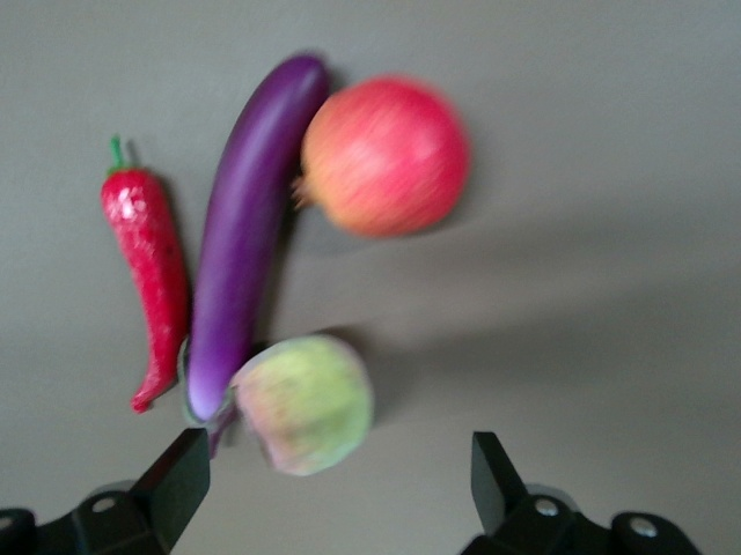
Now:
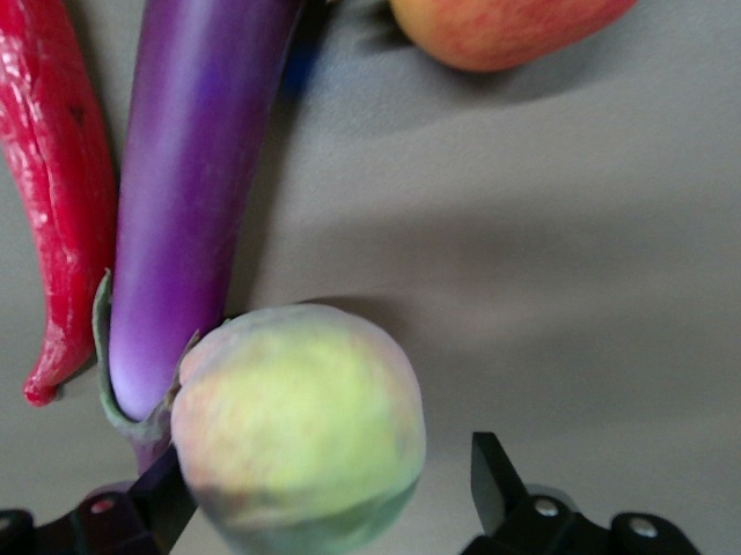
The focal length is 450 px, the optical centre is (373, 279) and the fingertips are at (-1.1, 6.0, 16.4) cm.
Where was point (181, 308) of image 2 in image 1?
[227, 358]
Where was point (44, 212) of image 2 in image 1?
[152, 307]
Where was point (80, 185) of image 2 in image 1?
[171, 291]
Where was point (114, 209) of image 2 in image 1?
[187, 302]
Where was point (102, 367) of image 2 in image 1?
[184, 390]
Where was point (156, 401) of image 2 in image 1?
[215, 409]
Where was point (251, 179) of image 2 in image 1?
[263, 287]
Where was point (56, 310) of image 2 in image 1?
[155, 358]
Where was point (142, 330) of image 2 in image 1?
[207, 370]
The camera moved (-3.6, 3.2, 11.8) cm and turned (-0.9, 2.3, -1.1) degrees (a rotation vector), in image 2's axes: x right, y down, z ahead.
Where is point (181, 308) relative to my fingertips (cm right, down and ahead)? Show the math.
Same point in image 1: (227, 358)
Lens distortion: small
Without the rotation = (227, 358) rotated by (0.9, -2.3, 1.1) degrees = (206, 349)
Shift in y = 349 - 308 = 41 px
Pixels from centre = 349 - 279 = 70 px
Depth = (focal length * move down - pixels from centre * move ahead) / shift = (450 * 3.2 - 70 * 11.8) / 41 = (1440 - 826) / 41 = 614 / 41 = 15.0 cm
Right of the camera = (x - centre x) * depth / focal length = (181 - 373) * 15.0 / 450 = -6.4 cm
Down from the camera = (y - centre y) * depth / focal length = (308 - 279) * 15.0 / 450 = 1.0 cm
Offset = (right, down, depth) - fingertips = (-6.4, 1.0, 15.0) - (-1.1, 6.0, 16.4) = (-5.3, -5.0, -1.4) cm
Between the fingers? no
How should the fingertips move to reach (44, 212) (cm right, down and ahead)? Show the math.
Same point in image 1: (152, 307)
Lens distortion: small
Without the rotation = (152, 307) rotated by (0.9, -2.3, 1.1) degrees = (129, 296)
Shift in x = 129 - 44 = 85 px
Pixels from centre = 129 - 373 = -244 px
Depth = (focal length * move right - pixels from centre * move ahead) / shift = (450 * (-3.6) - (-244) * 11.8) / 85 = (-1620 - (-2879.2)) / 85 = 1259.2 / 85 = 14.8 cm
Right of the camera ~ -11.0 cm
Down from the camera ~ -2.2 cm
Offset = (right, down, depth) - fingertips = (-11.0, -2.2, 14.8) - (-1.1, 6.0, 16.4) = (-9.9, -8.2, -1.6) cm
Between the fingers? no
